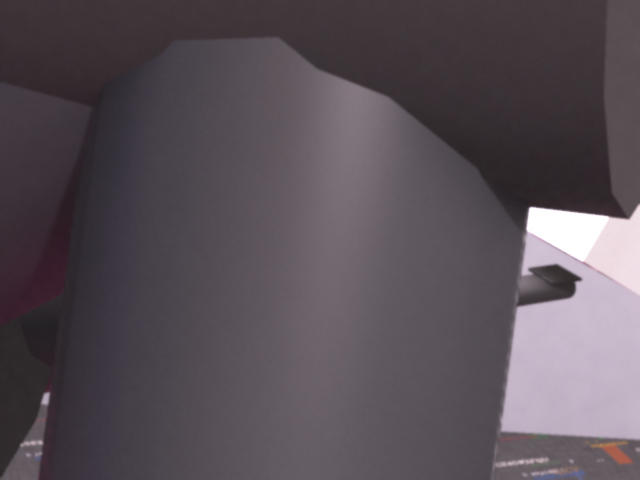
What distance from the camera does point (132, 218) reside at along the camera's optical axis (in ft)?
0.74

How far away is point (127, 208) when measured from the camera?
22.7cm

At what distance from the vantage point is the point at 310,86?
217 mm

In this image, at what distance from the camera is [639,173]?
0.24 metres

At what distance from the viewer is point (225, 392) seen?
21.6 cm

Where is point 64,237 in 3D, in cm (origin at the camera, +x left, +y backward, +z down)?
(4.4, -26.2, 0.0)

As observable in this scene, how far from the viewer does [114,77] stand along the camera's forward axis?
23.3 cm

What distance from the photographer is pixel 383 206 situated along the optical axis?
0.22 meters

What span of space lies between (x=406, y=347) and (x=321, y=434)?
1.8 centimetres

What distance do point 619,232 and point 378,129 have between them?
0.994ft

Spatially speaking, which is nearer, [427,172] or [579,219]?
[427,172]

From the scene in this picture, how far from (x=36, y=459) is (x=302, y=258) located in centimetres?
305.2

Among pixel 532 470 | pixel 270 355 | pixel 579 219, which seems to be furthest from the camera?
pixel 532 470

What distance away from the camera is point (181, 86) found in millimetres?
222

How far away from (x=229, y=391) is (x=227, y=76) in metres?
0.04

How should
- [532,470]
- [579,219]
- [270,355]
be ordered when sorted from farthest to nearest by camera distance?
[532,470]
[579,219]
[270,355]

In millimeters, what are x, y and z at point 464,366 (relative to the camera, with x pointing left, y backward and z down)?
(-22, -228, 19)

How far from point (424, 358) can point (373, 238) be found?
2.0 centimetres

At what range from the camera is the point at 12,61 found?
23.8 centimetres

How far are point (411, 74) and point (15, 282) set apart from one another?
95 mm

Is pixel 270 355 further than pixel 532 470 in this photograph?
No

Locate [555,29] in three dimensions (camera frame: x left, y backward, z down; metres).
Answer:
(-0.031, -0.201, -0.028)
